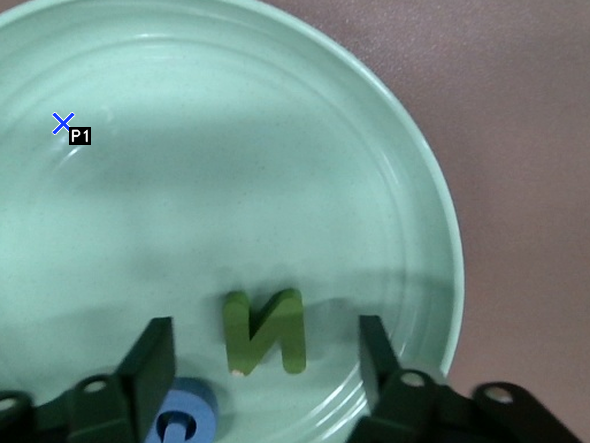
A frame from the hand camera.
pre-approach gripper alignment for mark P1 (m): 0.069 to the left, 0.077 up
